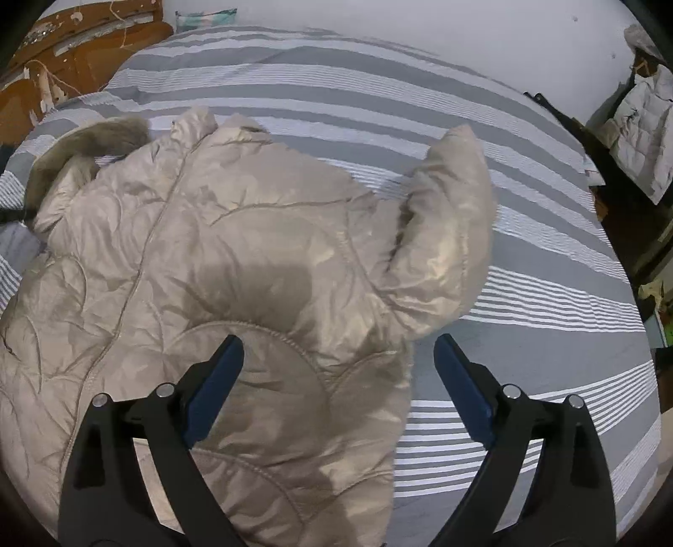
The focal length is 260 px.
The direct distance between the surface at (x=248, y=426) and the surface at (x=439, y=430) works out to 0.152 meters.
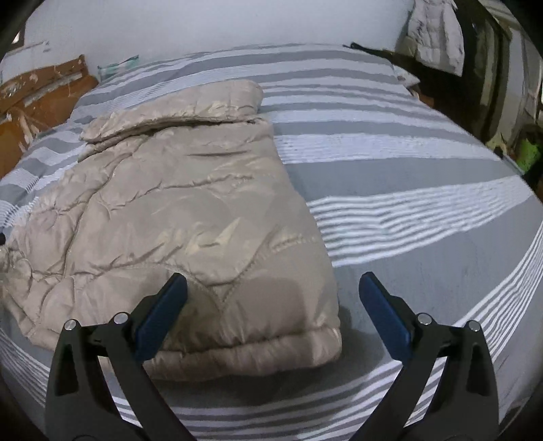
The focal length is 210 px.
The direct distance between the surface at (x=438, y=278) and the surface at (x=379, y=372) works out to 0.155 meters.
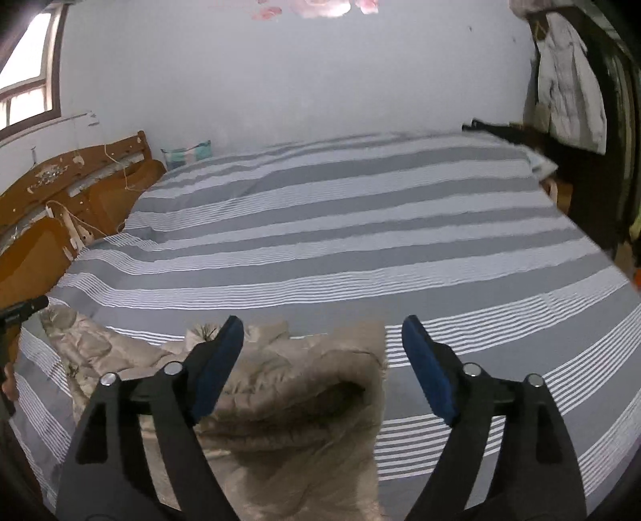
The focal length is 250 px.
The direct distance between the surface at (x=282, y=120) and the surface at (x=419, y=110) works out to 0.875 meters.
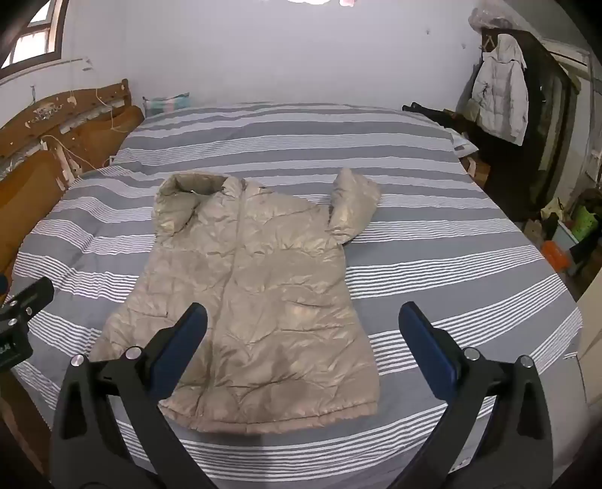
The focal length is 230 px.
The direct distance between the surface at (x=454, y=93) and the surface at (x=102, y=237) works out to 2.595 meters.
